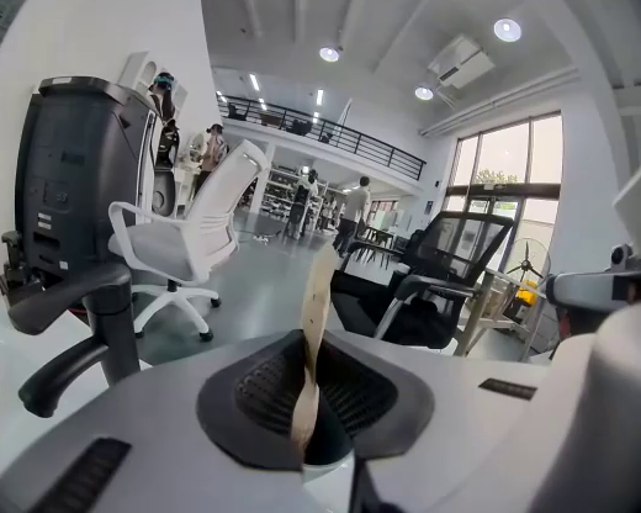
Which is closer to the camera if you compare the spot at 213,111 and the spot at 351,136?
=> the spot at 213,111
Looking at this photo, would you say the spot at 469,188 is nearer to the camera than the spot at 276,83?
=> yep
Estimate the camera's range to the spot at 240,79. Give it in feet.
=> 15.2 feet
What distance is there between the spot at 240,79 and the spot at 213,111, in feet?
=> 13.6 feet
In this image, which is closer: the spot at 406,259 or the spot at 295,116?
=> the spot at 406,259
